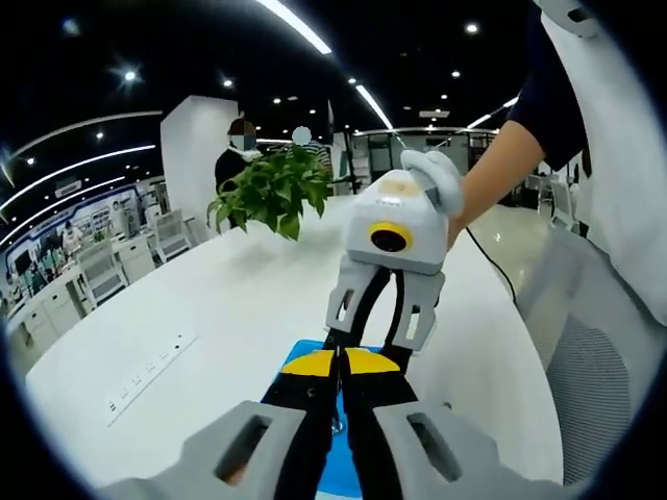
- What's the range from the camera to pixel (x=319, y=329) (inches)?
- 13.5 in
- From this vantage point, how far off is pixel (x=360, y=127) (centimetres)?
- 503.4 cm
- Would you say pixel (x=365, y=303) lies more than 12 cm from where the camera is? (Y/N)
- Y
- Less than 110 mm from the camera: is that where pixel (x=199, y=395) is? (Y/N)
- N
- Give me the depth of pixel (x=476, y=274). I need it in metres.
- 0.420 m
